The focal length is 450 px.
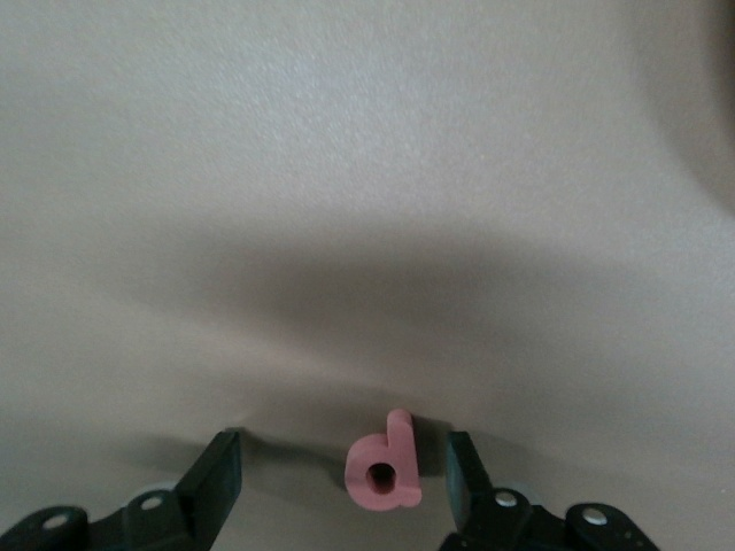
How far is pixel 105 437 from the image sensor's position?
0.503 feet

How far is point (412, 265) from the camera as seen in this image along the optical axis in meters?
0.143

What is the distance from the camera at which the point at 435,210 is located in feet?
0.457

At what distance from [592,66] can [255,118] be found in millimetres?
102

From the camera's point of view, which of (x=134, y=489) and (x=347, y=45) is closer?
(x=347, y=45)

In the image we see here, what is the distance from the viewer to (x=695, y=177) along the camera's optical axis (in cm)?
13.8

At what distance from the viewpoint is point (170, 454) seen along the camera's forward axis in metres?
0.155

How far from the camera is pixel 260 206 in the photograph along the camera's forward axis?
13.9 centimetres

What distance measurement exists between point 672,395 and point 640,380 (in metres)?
0.013

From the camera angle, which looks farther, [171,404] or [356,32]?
[171,404]

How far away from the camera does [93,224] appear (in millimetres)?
139

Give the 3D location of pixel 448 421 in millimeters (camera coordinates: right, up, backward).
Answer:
(27, -49, -154)

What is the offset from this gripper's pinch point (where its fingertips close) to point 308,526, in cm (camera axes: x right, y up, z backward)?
(-1.3, -2.7, 0.3)

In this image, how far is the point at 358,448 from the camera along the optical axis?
0.151 meters

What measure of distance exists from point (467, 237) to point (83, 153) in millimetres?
122

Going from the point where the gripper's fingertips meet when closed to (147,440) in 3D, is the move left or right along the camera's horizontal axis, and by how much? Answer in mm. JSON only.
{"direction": "left", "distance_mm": 67}

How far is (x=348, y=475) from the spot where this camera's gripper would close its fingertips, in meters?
0.017

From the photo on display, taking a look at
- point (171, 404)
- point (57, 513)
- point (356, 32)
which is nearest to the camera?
point (57, 513)

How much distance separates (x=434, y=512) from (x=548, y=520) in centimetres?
6.2

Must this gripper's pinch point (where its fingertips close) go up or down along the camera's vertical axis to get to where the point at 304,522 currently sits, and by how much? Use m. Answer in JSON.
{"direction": "down", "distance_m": 0.026}

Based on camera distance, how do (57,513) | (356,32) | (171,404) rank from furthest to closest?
(171,404), (356,32), (57,513)

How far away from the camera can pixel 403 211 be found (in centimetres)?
13.9

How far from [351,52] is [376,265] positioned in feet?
0.210

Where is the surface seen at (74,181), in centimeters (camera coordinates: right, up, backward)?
(-9.2, 3.1, -13.7)

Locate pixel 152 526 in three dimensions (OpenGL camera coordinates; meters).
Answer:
(-0.049, -0.056, -0.100)

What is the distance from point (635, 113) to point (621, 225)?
0.112 feet
